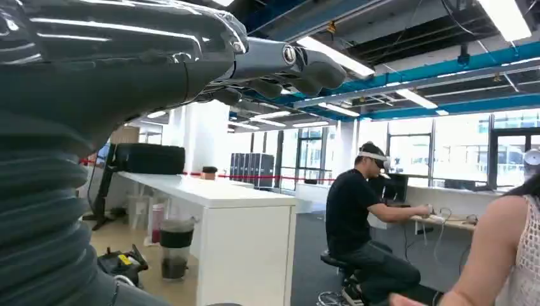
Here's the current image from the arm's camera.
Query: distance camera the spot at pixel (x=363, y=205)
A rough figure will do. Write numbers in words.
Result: One hundred seventy-nine centimetres
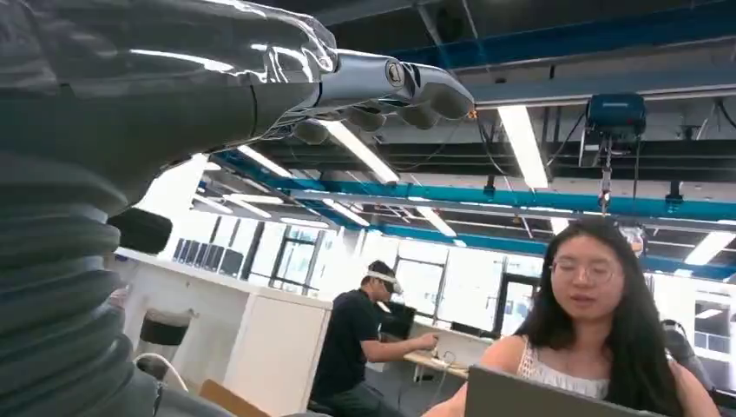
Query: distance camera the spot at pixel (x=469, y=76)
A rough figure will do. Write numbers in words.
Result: Two hundred seventy-eight centimetres
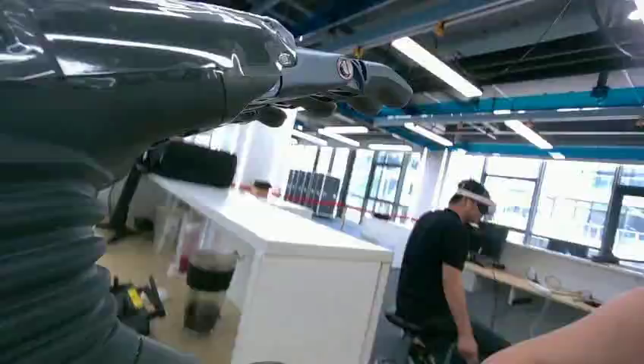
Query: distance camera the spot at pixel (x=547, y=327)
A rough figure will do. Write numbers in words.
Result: One hundred ninety-nine centimetres
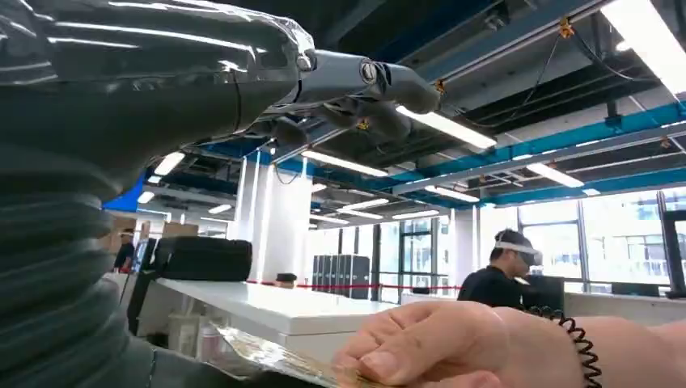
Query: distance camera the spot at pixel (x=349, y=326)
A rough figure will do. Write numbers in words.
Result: Thirty-three centimetres
